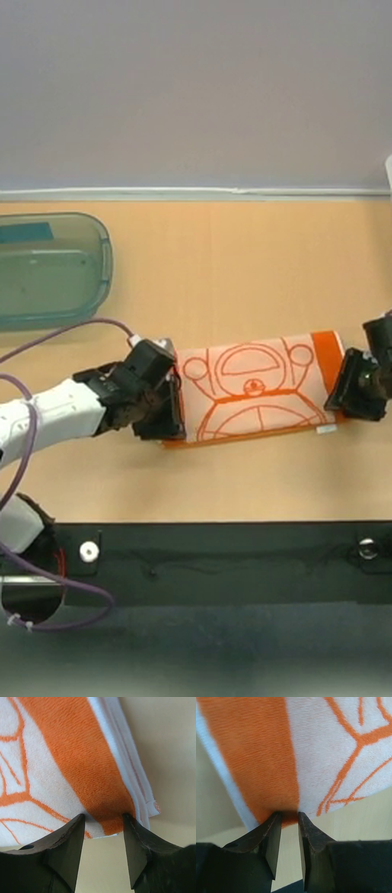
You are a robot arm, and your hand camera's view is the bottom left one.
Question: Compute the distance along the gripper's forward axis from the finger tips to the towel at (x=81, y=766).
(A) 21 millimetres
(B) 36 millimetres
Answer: (A) 21 millimetres

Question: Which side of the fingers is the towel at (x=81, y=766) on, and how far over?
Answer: Left by 18 millimetres.

